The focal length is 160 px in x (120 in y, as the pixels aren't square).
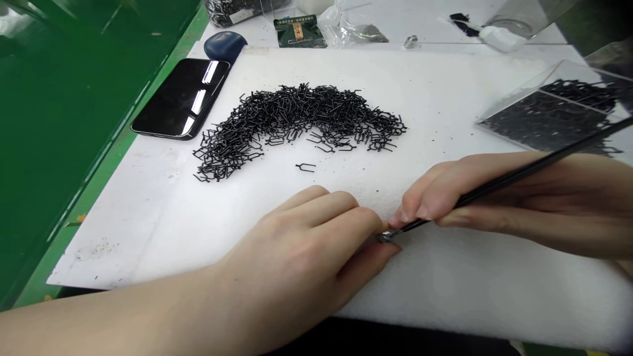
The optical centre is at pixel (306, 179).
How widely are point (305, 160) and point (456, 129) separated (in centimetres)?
16.3

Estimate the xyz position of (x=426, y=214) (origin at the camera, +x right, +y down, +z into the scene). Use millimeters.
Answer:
(67, 26, 88)

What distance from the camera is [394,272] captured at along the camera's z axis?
0.12 m

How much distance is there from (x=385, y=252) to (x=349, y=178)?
0.08 metres

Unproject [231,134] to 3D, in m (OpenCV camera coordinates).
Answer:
(-0.075, -0.059, 0.157)

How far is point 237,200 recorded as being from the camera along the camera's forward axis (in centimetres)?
14.1

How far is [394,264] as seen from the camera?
0.12 metres

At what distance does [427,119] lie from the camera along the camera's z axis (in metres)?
0.17

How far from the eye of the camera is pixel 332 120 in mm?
166

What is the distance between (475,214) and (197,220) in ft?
0.63

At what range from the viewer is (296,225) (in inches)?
3.16

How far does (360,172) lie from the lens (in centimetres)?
15.0

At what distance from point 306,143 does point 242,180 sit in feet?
0.26

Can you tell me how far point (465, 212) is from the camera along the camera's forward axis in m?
0.08

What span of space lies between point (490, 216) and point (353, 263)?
0.268 feet

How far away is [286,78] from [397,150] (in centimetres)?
18.0

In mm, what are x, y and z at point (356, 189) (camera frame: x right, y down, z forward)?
(45, 12, 144)

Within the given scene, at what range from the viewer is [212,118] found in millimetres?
176
